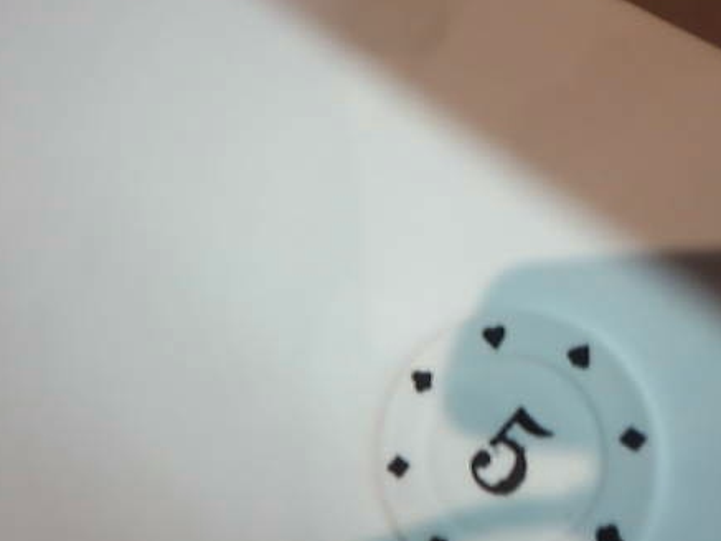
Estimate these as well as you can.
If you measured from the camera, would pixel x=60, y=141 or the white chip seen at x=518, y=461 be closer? white chip seen at x=518, y=461
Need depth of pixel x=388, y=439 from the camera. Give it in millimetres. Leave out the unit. 107
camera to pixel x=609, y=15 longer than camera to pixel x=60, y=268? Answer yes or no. No
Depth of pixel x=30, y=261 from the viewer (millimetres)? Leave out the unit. 147
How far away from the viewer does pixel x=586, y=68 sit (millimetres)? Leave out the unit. 107
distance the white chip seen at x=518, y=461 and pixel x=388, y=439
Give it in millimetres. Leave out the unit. 19
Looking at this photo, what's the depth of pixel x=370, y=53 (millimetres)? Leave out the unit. 124
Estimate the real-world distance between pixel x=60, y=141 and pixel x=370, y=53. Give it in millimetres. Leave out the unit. 66
